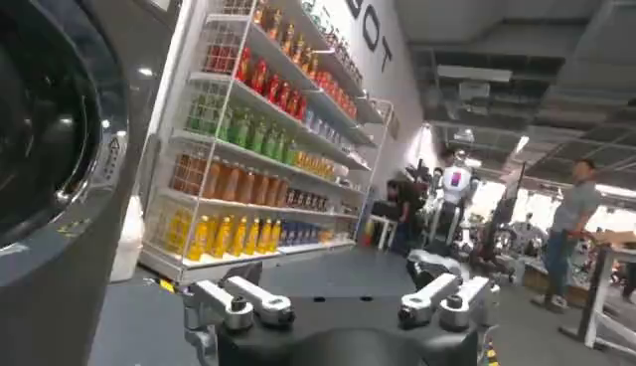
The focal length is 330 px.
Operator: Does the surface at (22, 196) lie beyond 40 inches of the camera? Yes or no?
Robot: No.
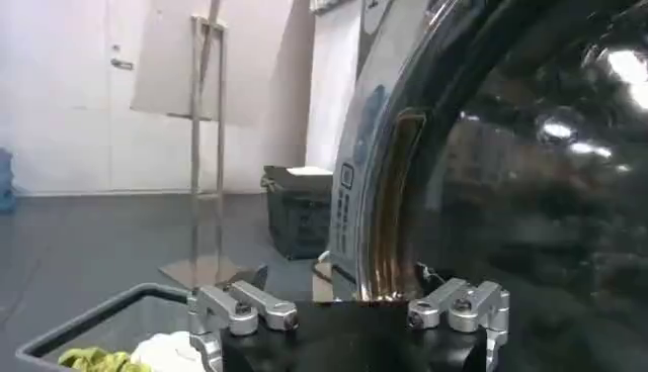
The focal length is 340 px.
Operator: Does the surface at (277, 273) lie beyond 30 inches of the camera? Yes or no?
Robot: Yes.
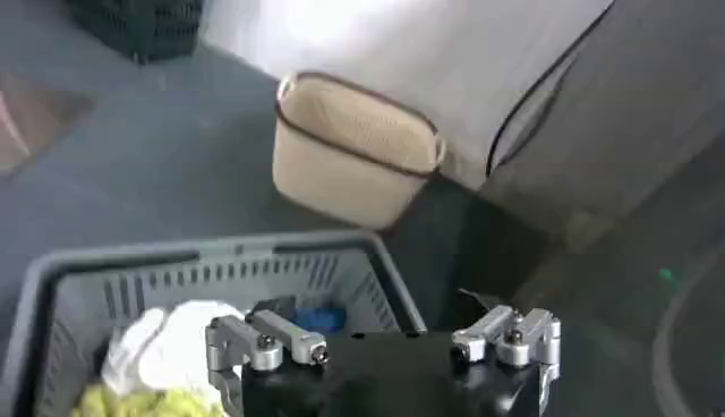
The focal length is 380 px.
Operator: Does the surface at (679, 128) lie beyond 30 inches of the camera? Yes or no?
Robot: No.
